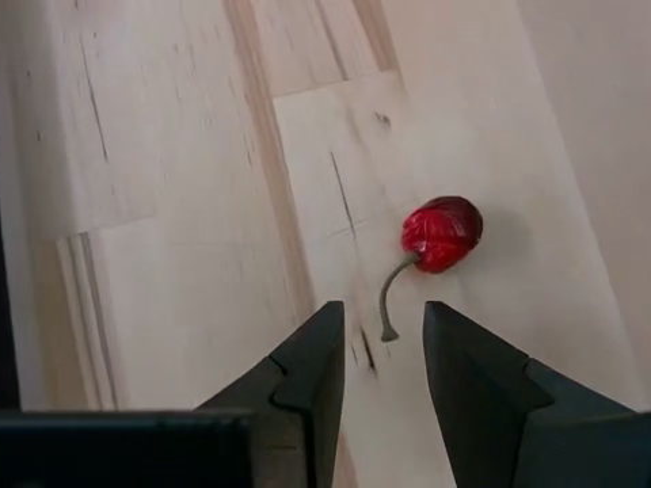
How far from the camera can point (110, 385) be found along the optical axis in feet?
0.45

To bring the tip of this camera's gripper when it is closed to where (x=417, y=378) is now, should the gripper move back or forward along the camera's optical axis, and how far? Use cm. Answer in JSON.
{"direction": "forward", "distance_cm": 1.8}

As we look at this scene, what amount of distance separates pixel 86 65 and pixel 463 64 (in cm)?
12.8

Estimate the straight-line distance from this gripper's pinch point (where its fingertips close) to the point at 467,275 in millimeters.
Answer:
35

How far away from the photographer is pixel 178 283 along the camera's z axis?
139 millimetres

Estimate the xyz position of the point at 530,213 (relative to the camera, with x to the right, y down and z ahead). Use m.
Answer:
(0.063, -0.009, 0.131)

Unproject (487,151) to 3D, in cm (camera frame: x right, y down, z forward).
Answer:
(5.1, -2.9, 13.5)

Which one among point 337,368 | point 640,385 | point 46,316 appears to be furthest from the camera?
point 46,316

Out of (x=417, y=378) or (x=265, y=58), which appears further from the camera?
(x=265, y=58)

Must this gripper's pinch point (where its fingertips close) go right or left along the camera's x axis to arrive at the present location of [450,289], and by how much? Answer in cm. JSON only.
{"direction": "right", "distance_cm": 2.1}

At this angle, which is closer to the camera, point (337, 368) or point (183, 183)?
point (337, 368)

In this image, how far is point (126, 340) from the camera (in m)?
0.14

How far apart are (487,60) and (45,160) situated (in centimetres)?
15.0

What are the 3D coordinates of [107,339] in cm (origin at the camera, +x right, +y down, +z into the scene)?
(-6.7, 2.9, 13.8)

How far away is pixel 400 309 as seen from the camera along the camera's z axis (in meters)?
0.13

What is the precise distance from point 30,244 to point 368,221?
10.9 centimetres

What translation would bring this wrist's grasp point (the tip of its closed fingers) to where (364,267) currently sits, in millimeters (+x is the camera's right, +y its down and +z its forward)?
(-5, -13, 25)

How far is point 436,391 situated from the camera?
3.67 inches

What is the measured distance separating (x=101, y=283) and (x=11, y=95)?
0.246 ft

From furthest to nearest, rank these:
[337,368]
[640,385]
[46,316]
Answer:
[46,316], [640,385], [337,368]

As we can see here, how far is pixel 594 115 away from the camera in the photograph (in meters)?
0.13

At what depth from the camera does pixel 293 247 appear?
5.39 inches

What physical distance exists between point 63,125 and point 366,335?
123 mm

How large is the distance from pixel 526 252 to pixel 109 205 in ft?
0.43

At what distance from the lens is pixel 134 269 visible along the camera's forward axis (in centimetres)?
14.1

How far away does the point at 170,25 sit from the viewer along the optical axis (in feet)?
0.51
